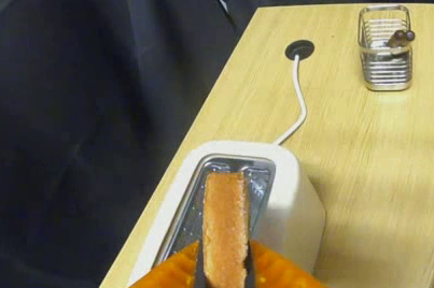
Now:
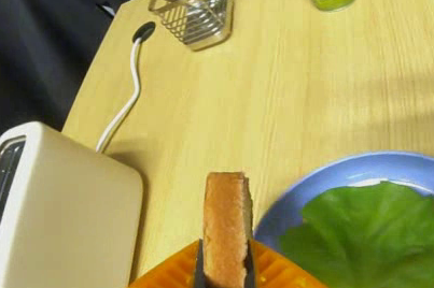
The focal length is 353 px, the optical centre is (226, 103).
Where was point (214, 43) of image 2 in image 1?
[396, 90]
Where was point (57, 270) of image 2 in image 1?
out of view
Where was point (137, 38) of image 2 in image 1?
[292, 53]
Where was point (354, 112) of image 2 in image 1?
out of view
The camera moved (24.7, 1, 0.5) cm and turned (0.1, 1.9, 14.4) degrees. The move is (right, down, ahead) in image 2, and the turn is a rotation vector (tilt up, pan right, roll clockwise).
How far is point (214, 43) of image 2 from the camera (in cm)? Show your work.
In image 1: (396, 90)
Lens distortion: too large to triangulate
Estimated depth ≈ 50.0 cm
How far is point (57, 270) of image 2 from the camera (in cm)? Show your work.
In image 1: out of view, so can't triangulate
Estimated depth ≈ 26.3 cm
